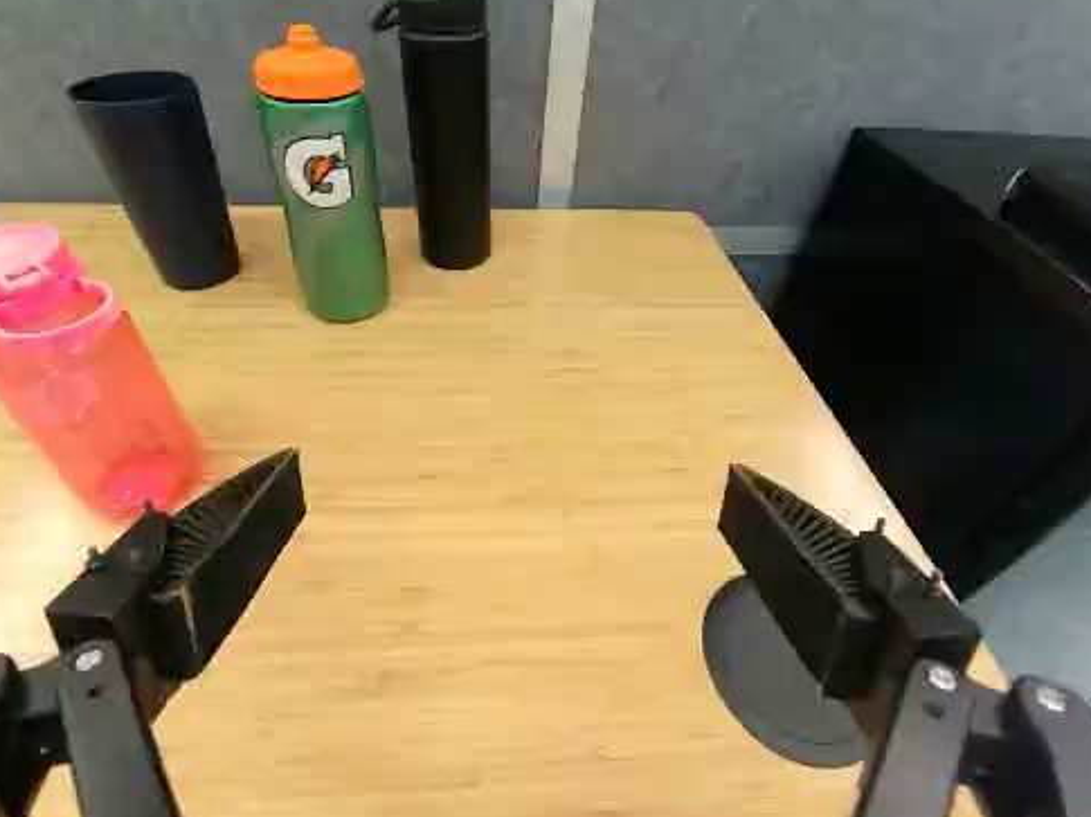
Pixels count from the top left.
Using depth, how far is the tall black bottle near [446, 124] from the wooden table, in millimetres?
402

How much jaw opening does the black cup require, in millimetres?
84

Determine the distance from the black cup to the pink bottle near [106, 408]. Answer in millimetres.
245

